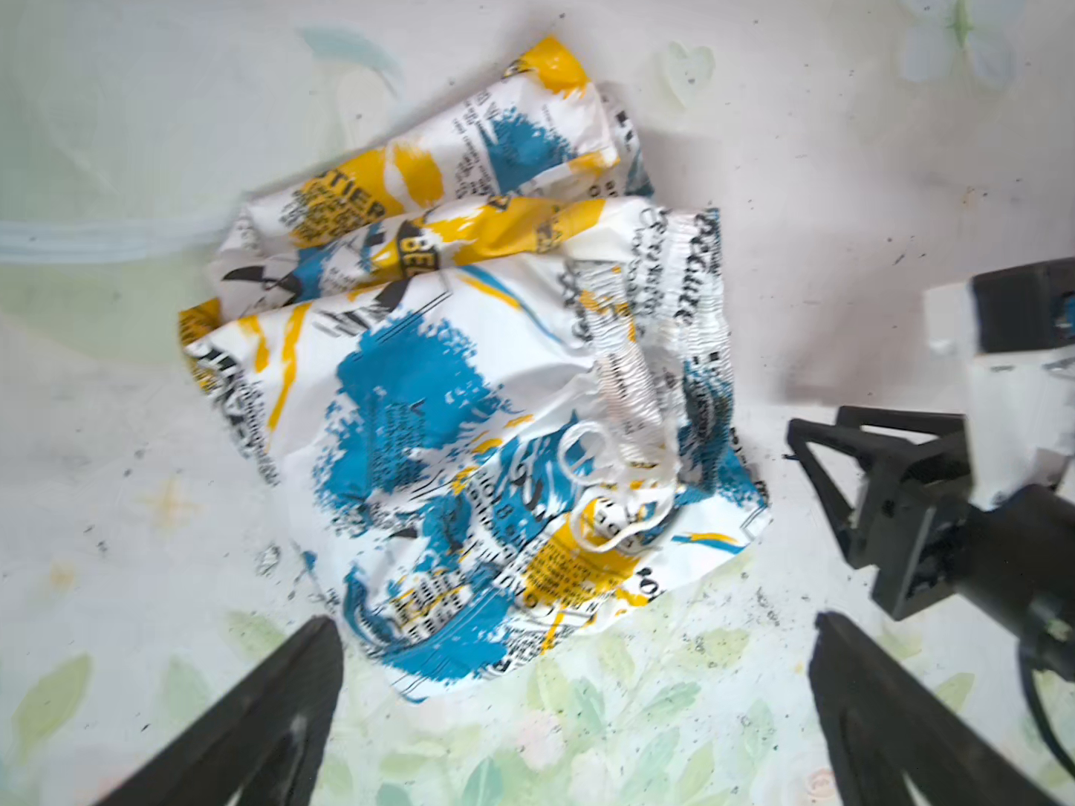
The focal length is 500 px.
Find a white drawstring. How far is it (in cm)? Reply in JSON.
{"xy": [619, 482], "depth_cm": 24.4}
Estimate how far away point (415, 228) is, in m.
0.237
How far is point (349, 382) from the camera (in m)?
0.231
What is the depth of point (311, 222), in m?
0.266
